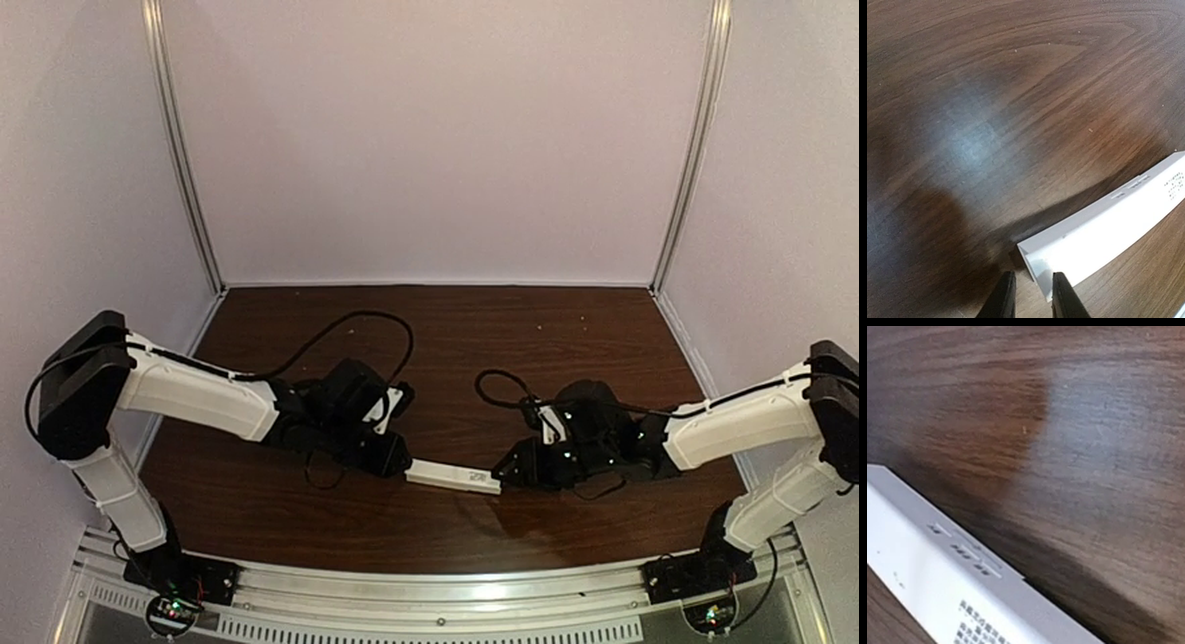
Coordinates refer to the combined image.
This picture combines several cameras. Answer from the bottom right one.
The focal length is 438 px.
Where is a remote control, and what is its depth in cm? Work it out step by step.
Pixel: (934, 580)
Endpoints: (936, 643), (1002, 561)
Size in the image = sqrt((1002 - 936)^2 + (643 - 561)^2) = 105 px
Physical size ≈ 3.5 cm
Distance from the camera = focal length * physical size / size in the image = 438 * 3.5 / 105 = 14.6 cm
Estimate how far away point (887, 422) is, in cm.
20.6
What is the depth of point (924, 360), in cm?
18.8
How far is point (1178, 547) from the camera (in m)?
0.112
